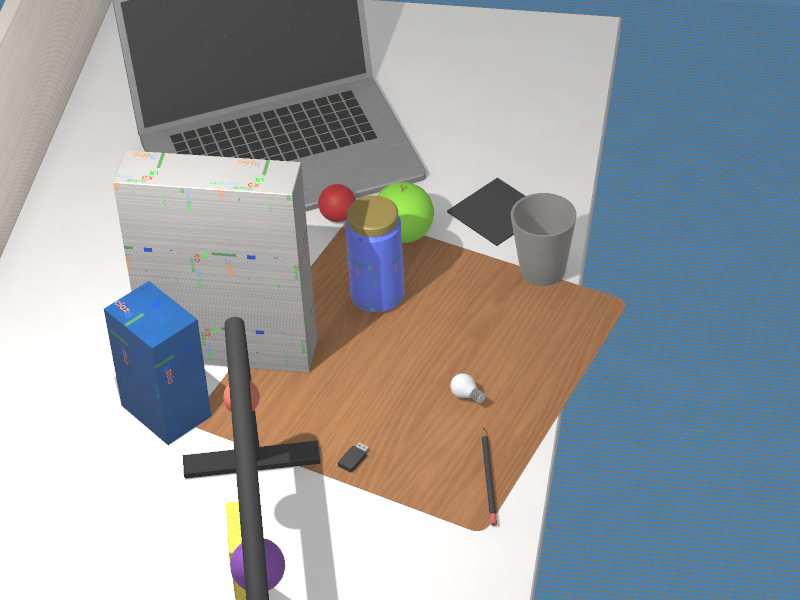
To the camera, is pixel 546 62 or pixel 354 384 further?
pixel 546 62

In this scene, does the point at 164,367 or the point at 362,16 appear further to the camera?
the point at 362,16

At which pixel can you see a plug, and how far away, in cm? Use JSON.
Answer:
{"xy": [353, 457], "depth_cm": 254.8}

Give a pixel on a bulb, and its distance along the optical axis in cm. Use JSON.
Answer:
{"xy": [466, 388], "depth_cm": 260.0}

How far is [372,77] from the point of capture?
3.057 meters

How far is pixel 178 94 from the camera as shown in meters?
2.971

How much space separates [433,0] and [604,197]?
2.184ft

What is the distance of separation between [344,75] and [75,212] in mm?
432

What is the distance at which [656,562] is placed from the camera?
3241mm

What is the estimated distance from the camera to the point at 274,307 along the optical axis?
2589 millimetres

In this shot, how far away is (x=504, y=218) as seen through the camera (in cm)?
284.6

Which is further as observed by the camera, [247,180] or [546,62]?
[546,62]

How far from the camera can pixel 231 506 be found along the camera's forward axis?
2328 millimetres

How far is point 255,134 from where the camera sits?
2.973 meters

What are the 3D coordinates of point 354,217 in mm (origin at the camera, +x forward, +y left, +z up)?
(2645, 55, 100)

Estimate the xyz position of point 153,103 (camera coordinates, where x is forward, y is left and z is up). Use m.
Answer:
(2.965, 0.336, 0.268)

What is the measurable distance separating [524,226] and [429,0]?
62.86 inches

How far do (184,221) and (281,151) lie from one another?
45.7 centimetres

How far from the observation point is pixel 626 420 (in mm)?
3449
